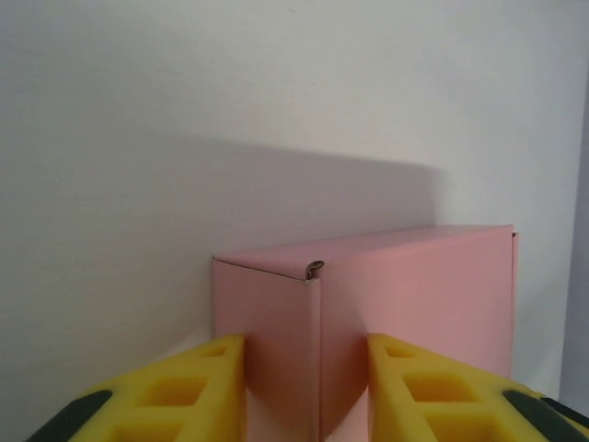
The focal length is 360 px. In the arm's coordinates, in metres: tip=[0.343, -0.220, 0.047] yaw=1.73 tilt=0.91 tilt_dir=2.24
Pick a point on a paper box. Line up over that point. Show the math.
Paper box: pixel (414, 295)
Where the gripper would land: (299, 354)
Gap right in the image ~ 0.033 m
Gap up in the image ~ 0.011 m
Image right, in the arm's axes = (cos(yaw), sin(yaw)) = (cos(1.73), sin(1.73)) = (-0.159, 0.987)
Image up, in the arm's axes = (-sin(yaw), cos(yaw)) = (-0.987, -0.159)
Move = gap right * image right + gap up * image up = 0.033 * (-0.159, 0.987) + 0.011 * (-0.987, -0.159) = (-0.016, 0.031) m
New position = tip + move = (0.343, -0.220) + (-0.016, 0.031) = (0.327, -0.189) m
Distance to move = sqrt((-0.016)**2 + 0.031**2) = 0.035 m
Already lined up (within 0.02 m)? 0.035 >= 0.02, so no
